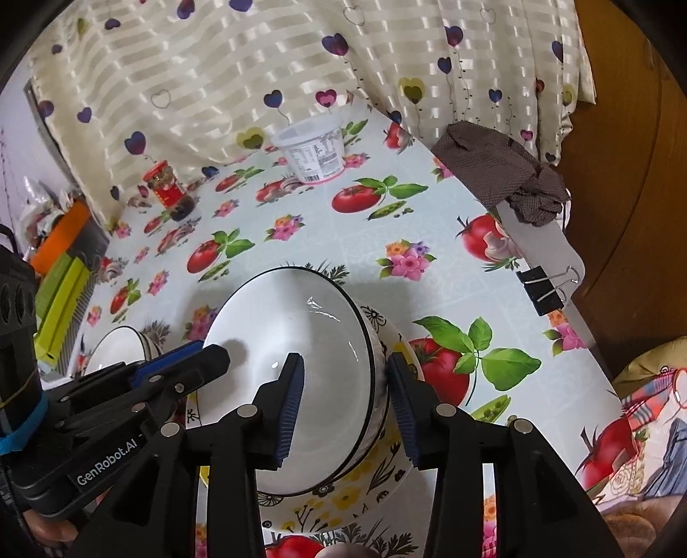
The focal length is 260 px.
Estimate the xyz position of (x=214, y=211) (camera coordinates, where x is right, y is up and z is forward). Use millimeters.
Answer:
(-247, 154, 451)

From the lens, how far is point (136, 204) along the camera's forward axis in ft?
1.855

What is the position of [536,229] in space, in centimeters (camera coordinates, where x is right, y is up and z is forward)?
(45.0, 14.3, 47.9)

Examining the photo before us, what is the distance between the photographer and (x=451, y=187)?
298 mm

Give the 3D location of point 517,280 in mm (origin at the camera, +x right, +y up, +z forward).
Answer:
(167, 11, 213)

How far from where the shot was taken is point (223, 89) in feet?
1.365

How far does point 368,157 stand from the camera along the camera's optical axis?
0.412m

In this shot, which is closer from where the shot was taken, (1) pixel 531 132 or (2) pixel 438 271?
(2) pixel 438 271

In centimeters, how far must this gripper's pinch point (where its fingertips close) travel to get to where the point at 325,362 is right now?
1.6

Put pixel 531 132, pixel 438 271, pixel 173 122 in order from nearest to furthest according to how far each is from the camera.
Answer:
1. pixel 438 271
2. pixel 173 122
3. pixel 531 132

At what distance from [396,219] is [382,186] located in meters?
0.081

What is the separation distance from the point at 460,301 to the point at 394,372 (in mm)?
146

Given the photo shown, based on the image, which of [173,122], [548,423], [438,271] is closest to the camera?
[548,423]

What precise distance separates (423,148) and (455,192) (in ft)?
0.335

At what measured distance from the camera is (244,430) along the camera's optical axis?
2.68 inches

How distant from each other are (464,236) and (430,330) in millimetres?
119

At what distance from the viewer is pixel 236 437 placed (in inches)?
2.50

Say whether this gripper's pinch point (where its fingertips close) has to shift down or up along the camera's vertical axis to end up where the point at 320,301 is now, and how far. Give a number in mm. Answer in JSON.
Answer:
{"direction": "up", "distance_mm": 31}

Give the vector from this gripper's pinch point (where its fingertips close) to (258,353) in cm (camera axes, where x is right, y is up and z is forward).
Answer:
(-5.5, -0.3, 3.1)

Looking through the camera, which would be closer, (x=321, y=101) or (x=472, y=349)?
(x=472, y=349)

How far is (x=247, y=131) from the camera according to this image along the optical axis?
1.715ft

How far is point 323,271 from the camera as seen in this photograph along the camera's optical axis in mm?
282

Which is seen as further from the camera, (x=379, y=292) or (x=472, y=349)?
(x=379, y=292)

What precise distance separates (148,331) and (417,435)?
0.391 m

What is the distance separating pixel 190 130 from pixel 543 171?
826 millimetres

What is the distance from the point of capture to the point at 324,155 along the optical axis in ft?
1.176

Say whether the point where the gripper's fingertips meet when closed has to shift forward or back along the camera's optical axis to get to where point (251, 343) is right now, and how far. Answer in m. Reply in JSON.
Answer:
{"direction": "forward", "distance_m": 0.030}
